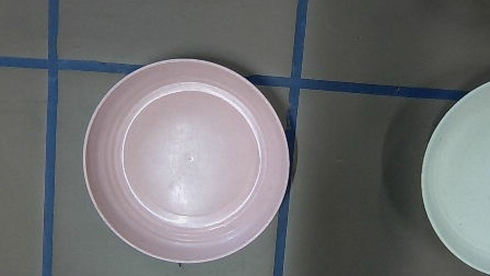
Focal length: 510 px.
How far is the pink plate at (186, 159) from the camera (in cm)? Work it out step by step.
True span ≈ 20.4 cm
Edges: (83, 161), (289, 161)
Span in the image = 289 - 83 = 206 px
Distance from the camera = focal length × true span / span in the image = 510 × 20.4 / 206 = 50.5 cm
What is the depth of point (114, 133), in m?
0.510
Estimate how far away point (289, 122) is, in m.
0.512
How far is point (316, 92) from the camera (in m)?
0.507
